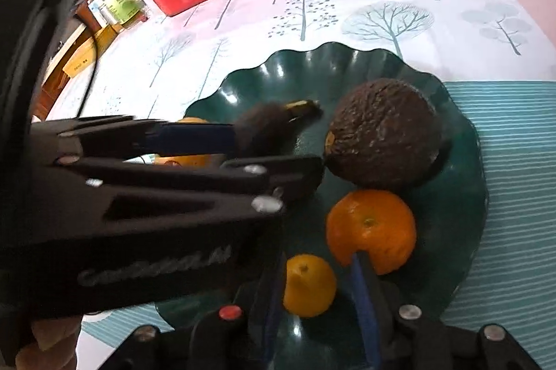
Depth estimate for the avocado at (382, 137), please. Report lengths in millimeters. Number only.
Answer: 123
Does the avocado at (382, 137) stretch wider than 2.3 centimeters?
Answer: Yes
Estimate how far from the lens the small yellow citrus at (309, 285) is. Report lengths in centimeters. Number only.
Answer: 12.0
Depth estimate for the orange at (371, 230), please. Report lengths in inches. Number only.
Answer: 5.0
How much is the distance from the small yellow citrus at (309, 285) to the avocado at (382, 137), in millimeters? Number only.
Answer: 73
